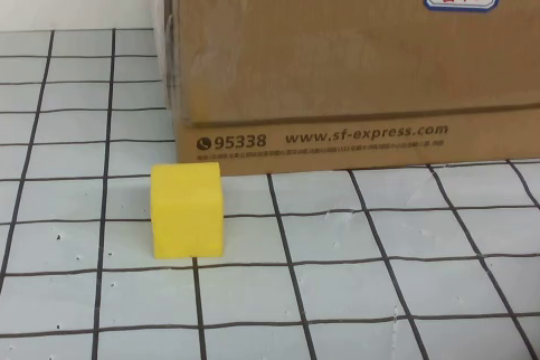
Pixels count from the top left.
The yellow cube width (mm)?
37
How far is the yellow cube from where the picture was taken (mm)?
351
